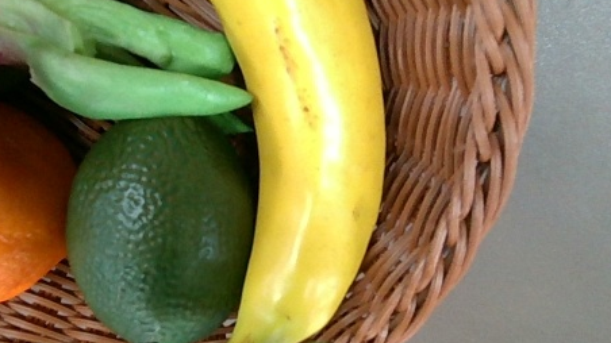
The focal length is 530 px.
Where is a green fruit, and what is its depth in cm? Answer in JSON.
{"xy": [160, 207], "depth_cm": 15.0}
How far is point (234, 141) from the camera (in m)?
0.179
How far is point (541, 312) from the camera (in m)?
0.241
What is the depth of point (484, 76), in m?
0.129
